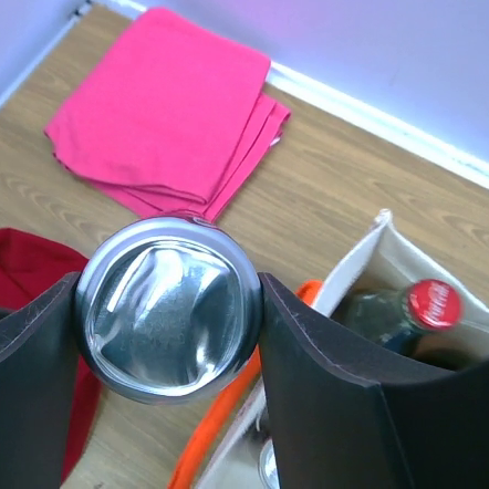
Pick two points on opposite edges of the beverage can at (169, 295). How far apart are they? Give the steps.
Real size ≈ 5.3 cm
Opposite edges: (169, 217), (169, 402)
Apparent size = 402 - 217 = 185 px
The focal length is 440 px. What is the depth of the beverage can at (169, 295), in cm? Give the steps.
Depth = focal length × real size / apparent size = 440 × 5.3 / 185 = 12.6 cm
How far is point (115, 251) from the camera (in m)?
0.123
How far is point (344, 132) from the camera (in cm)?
58.3
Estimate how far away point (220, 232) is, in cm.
12.7
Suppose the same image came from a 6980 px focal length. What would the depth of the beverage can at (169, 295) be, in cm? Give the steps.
Depth = focal length × real size / apparent size = 6980 × 5.3 / 185 = 200.0 cm
